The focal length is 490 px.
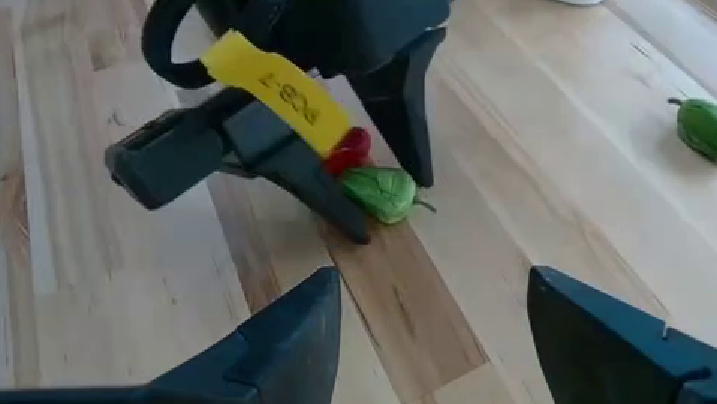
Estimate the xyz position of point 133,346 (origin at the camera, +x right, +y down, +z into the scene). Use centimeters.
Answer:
(-9.7, 6.3, 21.8)

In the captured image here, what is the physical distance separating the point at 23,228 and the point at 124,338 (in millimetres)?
89

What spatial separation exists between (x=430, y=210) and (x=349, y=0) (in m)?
0.132

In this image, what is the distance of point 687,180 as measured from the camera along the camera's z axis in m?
0.258

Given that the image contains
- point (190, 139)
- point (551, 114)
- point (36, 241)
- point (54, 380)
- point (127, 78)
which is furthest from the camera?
point (127, 78)

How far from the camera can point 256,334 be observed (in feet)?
0.238

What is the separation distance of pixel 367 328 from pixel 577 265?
10.7cm

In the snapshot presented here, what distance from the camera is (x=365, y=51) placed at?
15.8cm

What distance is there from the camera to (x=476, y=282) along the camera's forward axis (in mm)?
229

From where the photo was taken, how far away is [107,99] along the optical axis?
308mm

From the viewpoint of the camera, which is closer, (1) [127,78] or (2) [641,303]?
(2) [641,303]

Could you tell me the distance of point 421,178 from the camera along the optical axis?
25.0 centimetres

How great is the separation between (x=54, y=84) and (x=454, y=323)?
284mm

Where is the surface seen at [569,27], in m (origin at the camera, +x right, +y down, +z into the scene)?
(0.152, -0.126, 0.338)

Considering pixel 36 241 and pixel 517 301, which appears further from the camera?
pixel 36 241

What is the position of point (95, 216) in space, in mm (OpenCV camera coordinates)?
(-134, 7, 259)

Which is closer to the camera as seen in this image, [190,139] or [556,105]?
[190,139]

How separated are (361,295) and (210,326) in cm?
6.9

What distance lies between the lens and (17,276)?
24.1cm

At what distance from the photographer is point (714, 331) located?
0.684ft

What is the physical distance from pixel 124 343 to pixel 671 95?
339 mm

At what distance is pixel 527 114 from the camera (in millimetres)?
291

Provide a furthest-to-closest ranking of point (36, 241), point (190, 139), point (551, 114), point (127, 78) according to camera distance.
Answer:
1. point (127, 78)
2. point (551, 114)
3. point (36, 241)
4. point (190, 139)
